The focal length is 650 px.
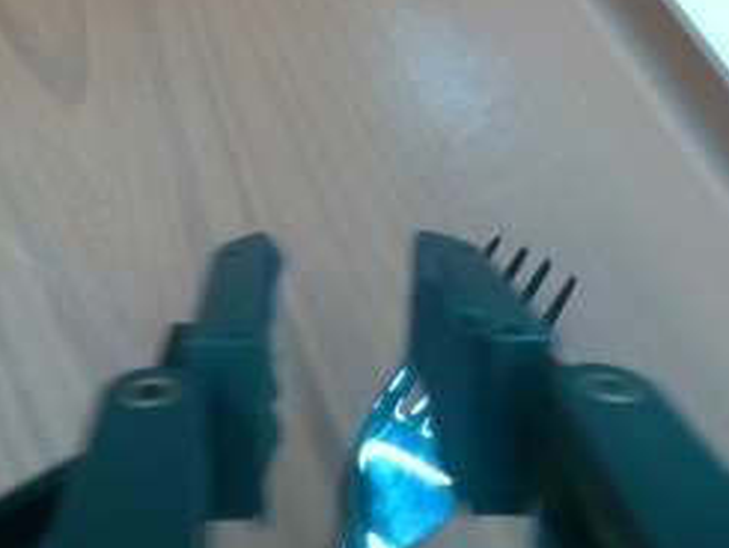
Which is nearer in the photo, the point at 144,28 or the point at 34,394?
the point at 34,394

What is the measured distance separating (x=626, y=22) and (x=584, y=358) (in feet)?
0.310

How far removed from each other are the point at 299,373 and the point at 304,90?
7.3 centimetres

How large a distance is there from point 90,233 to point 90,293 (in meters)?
0.015

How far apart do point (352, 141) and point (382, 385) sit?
6.1 centimetres

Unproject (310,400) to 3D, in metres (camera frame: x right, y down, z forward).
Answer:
(-0.012, 0.027, 0.141)

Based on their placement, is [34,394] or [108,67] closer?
[34,394]

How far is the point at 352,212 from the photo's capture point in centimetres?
15.6

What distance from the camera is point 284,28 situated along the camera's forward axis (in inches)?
6.73

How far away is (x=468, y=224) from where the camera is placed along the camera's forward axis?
0.519 feet

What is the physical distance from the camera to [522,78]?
173 mm

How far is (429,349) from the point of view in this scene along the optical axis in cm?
9.5

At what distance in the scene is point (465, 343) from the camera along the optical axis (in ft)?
0.266

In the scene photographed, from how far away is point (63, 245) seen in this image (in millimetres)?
145

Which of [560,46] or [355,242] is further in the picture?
[560,46]

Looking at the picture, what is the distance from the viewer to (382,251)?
15.3 cm

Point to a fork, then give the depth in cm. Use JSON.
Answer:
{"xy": [394, 463], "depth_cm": 13.6}

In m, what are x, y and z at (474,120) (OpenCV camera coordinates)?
(0.028, -0.039, 0.168)
